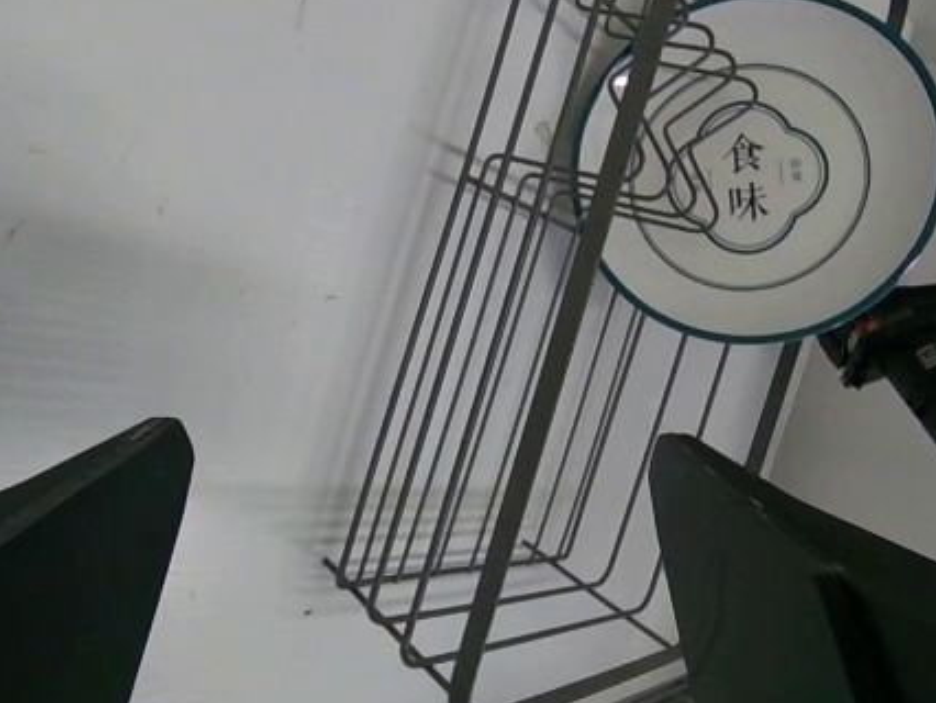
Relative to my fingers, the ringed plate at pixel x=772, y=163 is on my right.
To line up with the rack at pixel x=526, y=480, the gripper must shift right.
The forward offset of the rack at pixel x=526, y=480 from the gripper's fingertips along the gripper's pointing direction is 7.9 cm.
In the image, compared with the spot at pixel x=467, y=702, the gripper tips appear higher.
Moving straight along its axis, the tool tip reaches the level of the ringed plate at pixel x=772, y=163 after 26.5 cm.
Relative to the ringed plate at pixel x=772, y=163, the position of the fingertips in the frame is lower.
